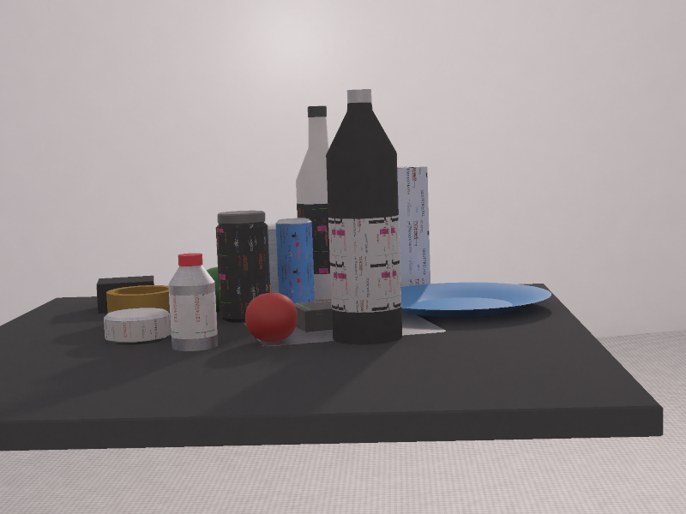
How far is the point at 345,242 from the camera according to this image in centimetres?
134.2

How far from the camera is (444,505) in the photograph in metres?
3.209

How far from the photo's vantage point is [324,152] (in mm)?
1717

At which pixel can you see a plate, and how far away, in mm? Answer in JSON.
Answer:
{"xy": [468, 298], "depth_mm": 1654}

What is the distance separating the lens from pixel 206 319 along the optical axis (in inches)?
53.32

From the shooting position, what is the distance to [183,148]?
5079mm

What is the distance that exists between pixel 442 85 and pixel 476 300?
3.794 m

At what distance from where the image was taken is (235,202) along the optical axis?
5156 millimetres

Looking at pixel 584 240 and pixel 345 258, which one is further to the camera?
pixel 584 240

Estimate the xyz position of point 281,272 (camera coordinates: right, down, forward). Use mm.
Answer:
(-90, 23, 1616)

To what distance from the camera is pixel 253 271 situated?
152.9 cm

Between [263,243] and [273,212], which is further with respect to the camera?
[273,212]

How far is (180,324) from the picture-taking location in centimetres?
135.1

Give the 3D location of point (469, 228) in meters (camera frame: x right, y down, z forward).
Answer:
(0.622, -0.141, 5.416)

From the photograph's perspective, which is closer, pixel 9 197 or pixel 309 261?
pixel 309 261

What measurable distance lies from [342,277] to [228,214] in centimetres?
24.9

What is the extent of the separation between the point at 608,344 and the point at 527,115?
1.200m

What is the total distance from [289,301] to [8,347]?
0.372 m
